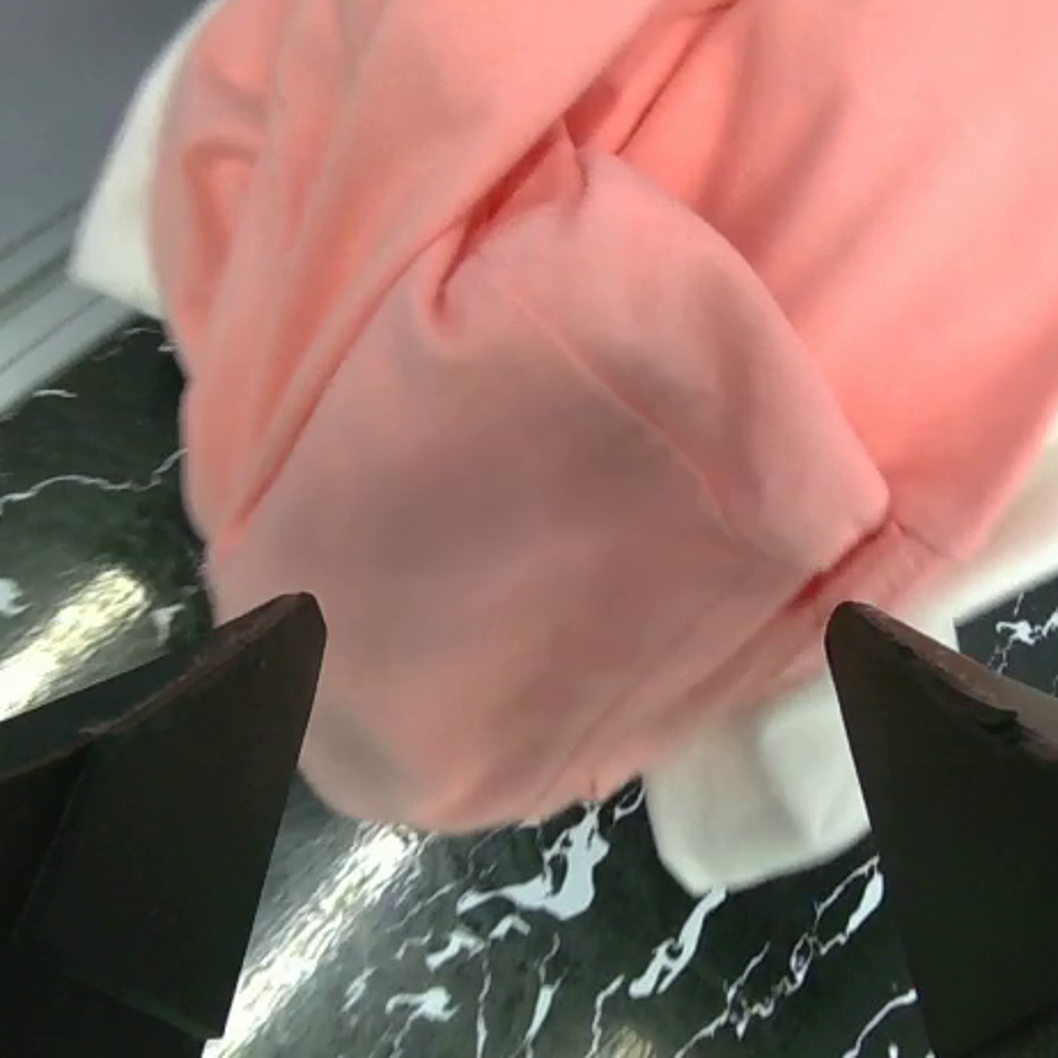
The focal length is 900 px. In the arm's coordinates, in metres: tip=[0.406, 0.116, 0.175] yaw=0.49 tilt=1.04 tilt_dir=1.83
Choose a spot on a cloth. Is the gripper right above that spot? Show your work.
Cloth: at (646, 313)
Going straight down, the gripper lands at: (542, 631)
Offset right in the image ≈ 0.002 m
Offset up in the image ≈ 0.049 m
Image right, in the arm's axes = (cos(yaw), sin(yaw)) = (cos(0.49), sin(0.49)) = (0.882, 0.471)
Image up, in the arm's axes = (-sin(yaw), cos(yaw)) = (-0.471, 0.882)
Move = offset right · image right + offset up · image up = 0.002 · (0.882, 0.471) + 0.049 · (-0.471, 0.882) = (-0.021, 0.044) m
Target = tip + move = (0.406, 0.116) + (-0.021, 0.044) = (0.385, 0.160) m
Distance to move = √((-0.021)² + 0.044²) = 0.049 m
Lined up (within 0.02 m)? 0.049 ≥ 0.02, so no
